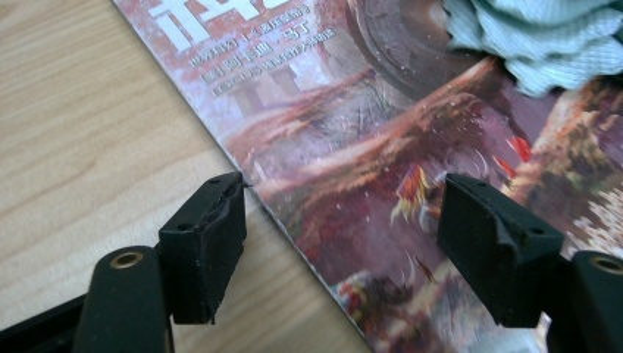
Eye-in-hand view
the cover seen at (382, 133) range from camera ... 11.9 centimetres.
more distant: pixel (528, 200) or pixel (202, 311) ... Pixel (528, 200).
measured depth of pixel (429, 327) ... 9.4 centimetres.
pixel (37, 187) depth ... 10.8 centimetres.
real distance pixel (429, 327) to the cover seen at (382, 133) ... 6.7 centimetres.
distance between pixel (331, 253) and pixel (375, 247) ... 1.5 centimetres.
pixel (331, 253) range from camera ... 10.1 centimetres.
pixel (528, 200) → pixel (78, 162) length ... 15.5 centimetres.
